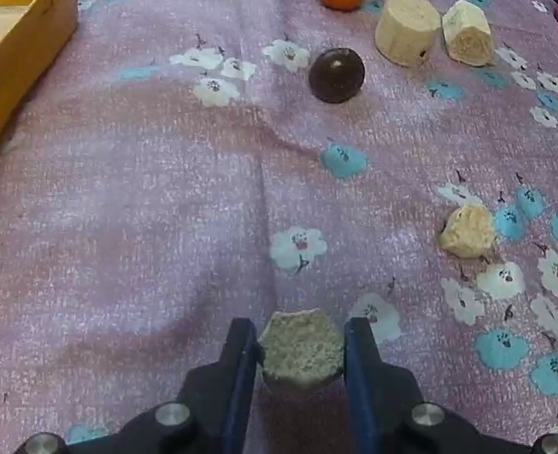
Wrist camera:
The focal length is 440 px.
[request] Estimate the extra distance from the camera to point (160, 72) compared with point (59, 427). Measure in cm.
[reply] About 7.9 cm
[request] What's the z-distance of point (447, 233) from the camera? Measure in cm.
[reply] About 16.7 cm
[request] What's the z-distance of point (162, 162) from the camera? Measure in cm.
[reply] About 17.6 cm
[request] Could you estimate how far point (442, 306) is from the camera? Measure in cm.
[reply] About 15.5 cm
